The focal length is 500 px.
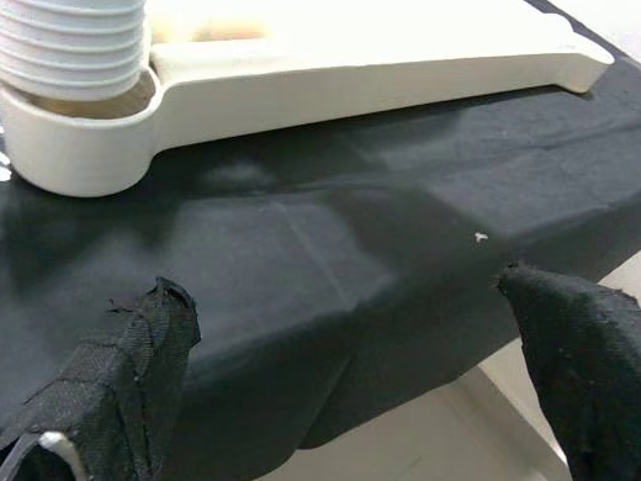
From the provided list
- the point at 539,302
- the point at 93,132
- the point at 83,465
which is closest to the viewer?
the point at 83,465

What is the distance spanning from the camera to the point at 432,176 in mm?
272

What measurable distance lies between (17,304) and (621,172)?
1.199ft

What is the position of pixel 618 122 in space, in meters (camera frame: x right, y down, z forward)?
(0.239, -0.094, 0.405)

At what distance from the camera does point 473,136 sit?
316 mm

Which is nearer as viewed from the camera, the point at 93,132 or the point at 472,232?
the point at 93,132

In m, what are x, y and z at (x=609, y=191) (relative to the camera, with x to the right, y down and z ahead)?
(0.186, -0.031, 0.325)

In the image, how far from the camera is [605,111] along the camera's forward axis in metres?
0.414

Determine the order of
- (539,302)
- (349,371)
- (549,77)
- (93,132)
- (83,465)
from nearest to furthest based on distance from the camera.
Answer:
(83,465) < (539,302) < (93,132) < (349,371) < (549,77)

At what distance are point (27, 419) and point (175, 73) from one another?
172 millimetres

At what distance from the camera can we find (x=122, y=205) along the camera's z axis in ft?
0.622

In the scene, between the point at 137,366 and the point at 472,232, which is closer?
the point at 137,366

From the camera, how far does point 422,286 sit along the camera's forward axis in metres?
0.222

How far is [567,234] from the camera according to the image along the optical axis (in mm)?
292

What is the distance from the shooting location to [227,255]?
0.192 meters

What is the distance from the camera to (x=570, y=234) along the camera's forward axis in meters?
0.295

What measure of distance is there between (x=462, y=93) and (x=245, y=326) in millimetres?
251

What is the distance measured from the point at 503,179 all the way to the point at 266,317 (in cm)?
17.8

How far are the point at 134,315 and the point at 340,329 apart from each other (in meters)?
0.125

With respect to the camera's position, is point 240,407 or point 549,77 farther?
point 549,77

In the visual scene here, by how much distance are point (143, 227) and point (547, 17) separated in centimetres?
41.6

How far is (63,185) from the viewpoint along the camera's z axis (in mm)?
178

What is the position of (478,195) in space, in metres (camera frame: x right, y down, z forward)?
(0.086, -0.024, 0.273)
